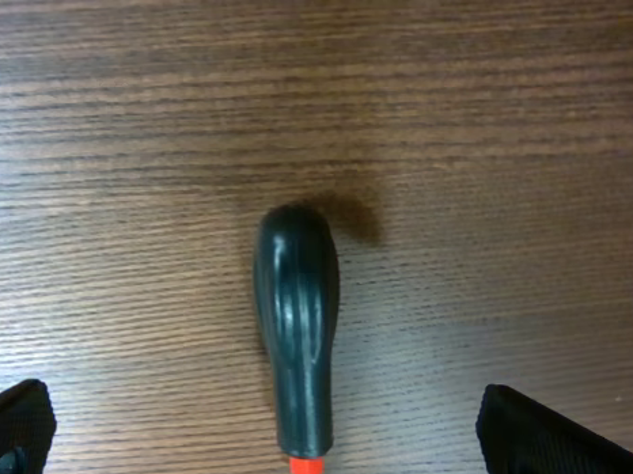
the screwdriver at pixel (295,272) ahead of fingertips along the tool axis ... 2.7 centimeters
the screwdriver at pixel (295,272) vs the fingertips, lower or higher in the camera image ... higher
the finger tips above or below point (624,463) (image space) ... above
